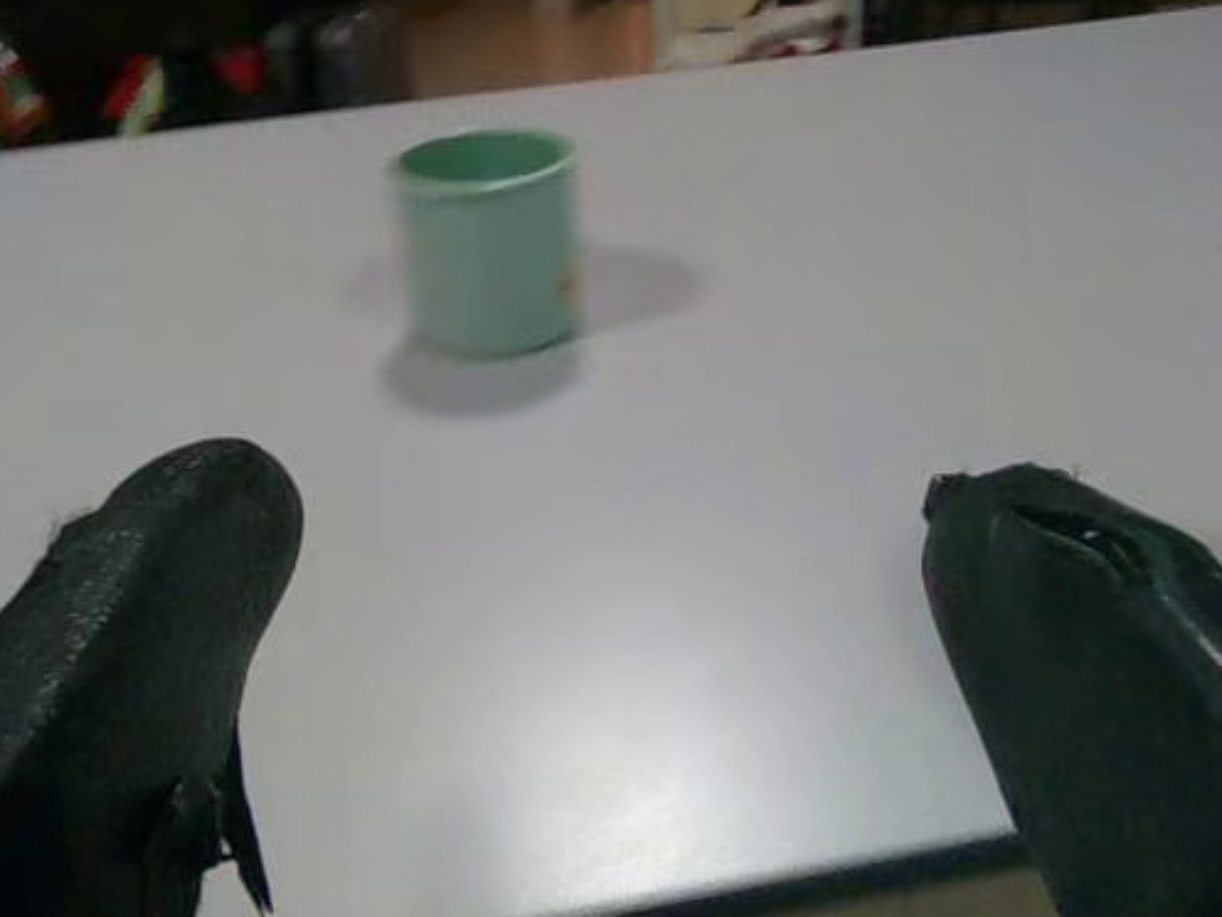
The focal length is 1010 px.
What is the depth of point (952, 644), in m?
0.098
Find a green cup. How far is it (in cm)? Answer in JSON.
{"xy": [491, 237], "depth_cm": 36.4}
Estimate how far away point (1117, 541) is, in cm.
7.6
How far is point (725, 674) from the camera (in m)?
0.249
